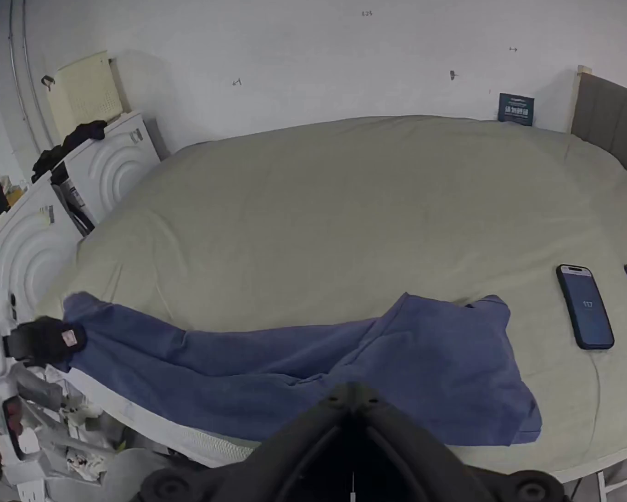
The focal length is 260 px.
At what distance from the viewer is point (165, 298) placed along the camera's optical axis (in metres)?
0.434

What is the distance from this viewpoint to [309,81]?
3.354ft

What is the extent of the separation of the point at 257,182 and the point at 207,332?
451mm

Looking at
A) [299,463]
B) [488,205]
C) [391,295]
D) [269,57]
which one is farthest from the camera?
[269,57]

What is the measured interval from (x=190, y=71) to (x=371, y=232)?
4.432ft

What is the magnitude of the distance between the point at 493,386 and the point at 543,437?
11.8cm

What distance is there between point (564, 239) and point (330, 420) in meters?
0.505

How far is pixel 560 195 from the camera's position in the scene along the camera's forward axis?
15.33 inches

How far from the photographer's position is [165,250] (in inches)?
21.66

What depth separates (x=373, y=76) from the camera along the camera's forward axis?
3.069 ft

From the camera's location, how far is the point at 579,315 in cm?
21.6

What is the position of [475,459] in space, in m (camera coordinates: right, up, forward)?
(0.151, -0.206, 0.164)

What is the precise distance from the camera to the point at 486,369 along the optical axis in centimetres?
17.6

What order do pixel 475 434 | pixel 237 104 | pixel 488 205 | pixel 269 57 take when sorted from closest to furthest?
pixel 475 434 → pixel 488 205 → pixel 269 57 → pixel 237 104

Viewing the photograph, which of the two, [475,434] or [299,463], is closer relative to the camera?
[299,463]

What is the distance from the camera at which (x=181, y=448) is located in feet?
0.940

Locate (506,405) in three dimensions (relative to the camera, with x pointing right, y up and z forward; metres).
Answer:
(0.153, -0.125, 0.145)

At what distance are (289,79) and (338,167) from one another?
28.08 inches

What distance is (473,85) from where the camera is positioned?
82.2 centimetres

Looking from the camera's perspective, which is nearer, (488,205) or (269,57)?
(488,205)

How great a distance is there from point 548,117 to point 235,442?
5.020ft

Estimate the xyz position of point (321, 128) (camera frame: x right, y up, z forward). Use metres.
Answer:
(0.017, 0.480, 0.962)
